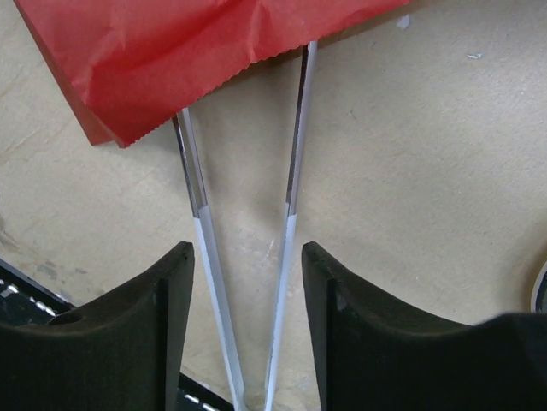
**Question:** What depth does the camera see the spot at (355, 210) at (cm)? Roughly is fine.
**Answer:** 20 centimeters from the camera.

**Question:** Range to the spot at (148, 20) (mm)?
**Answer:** About 102 millimeters.

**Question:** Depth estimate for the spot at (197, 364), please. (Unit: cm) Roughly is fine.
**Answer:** Somewhere near 23 centimeters.

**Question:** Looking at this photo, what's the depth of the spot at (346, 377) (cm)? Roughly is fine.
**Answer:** Looks like 8 centimeters.

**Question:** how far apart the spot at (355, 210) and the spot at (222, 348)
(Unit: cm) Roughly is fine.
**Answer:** It's about 11 centimeters.

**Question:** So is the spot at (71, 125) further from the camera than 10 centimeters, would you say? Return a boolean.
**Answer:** True

